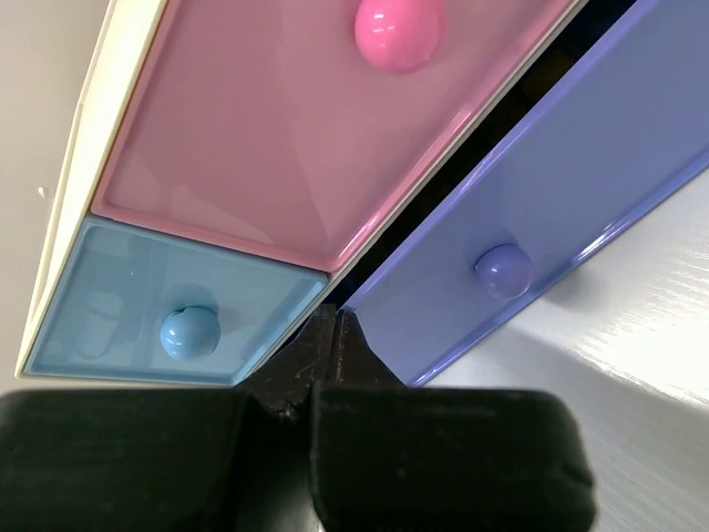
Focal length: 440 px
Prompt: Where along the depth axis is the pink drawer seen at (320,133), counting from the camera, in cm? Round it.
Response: About 11 centimetres.

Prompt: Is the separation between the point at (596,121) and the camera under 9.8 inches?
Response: Yes.

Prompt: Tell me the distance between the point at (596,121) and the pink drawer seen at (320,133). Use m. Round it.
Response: About 0.08 metres.

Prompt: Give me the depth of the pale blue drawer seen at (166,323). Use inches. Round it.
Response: About 6 inches.

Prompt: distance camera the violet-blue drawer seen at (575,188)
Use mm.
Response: About 138 millimetres.

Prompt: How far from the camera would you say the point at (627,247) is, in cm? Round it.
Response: About 16 centimetres.

